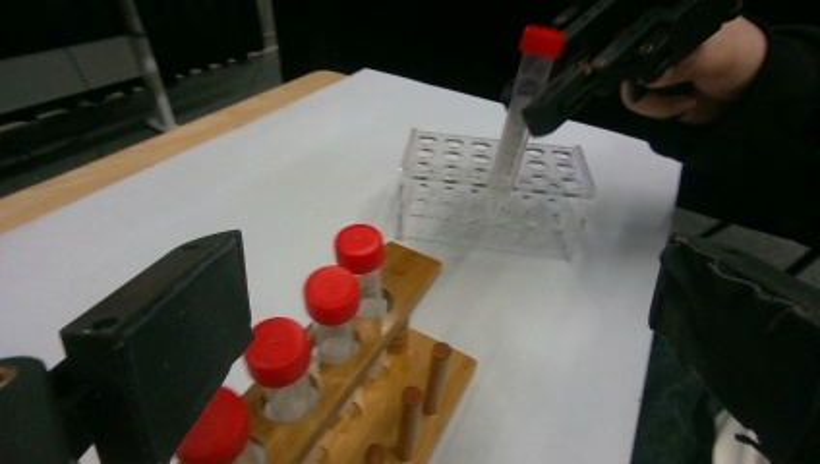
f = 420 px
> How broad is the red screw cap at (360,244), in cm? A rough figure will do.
roughly 2 cm
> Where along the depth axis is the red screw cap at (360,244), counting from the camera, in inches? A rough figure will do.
roughly 7 in
